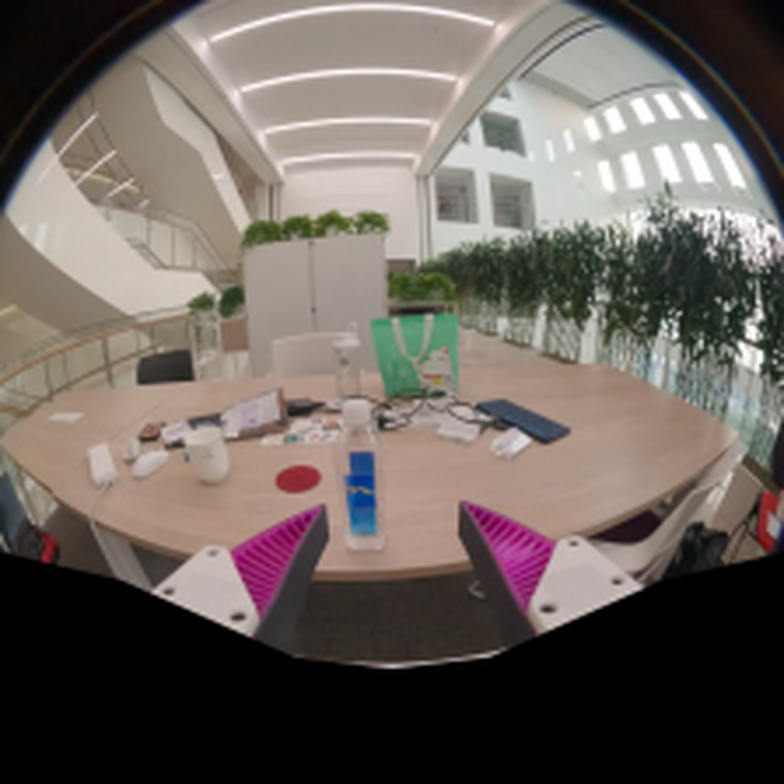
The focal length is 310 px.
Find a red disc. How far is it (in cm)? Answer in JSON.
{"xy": [299, 477], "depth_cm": 55.7}
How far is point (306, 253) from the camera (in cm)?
285.2
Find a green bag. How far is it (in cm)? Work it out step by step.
Pixel: (414, 351)
Opposite edges: (381, 358), (458, 353)
Apparent size = sqrt((458 - 381)^2 + (358 - 353)^2) = 77 px
True size ≈ 24.3 cm
Depth = focal length * true size / apparent size = 310 * 24.3 / 77 = 97.8 cm
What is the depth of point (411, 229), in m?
6.725
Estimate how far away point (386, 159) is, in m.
6.102
